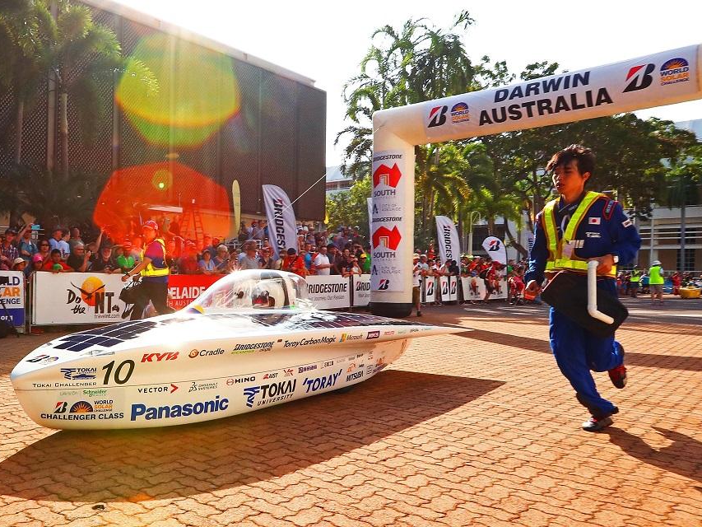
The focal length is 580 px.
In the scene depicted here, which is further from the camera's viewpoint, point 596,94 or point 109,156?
point 109,156

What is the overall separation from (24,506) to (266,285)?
3.06 meters

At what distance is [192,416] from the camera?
4.43m

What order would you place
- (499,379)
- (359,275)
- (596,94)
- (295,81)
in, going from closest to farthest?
(499,379), (596,94), (359,275), (295,81)

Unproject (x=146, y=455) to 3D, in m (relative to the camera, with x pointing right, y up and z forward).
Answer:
(-1.40, -1.31, 3.98)

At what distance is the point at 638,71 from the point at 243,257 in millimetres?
9354

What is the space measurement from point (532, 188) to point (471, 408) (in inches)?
1218

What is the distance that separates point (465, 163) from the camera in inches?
1151

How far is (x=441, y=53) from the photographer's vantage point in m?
25.6

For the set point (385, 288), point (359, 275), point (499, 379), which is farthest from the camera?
point (359, 275)

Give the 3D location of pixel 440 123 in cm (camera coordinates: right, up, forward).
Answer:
(209, 326, 1344)

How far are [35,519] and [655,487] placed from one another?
11.3 ft

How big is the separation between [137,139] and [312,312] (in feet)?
99.6

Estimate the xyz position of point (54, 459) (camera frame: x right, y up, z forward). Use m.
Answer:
(-1.98, -1.30, 3.90)

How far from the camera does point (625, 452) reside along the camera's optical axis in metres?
4.08

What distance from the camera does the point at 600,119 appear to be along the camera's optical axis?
96.5 feet

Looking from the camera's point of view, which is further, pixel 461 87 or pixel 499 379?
pixel 461 87

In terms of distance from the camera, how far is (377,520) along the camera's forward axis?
9.71 ft

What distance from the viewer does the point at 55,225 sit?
20644 millimetres

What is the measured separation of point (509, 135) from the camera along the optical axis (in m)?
32.5

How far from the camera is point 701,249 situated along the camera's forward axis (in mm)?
59315

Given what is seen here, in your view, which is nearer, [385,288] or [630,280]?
[385,288]

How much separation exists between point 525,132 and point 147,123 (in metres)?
21.3
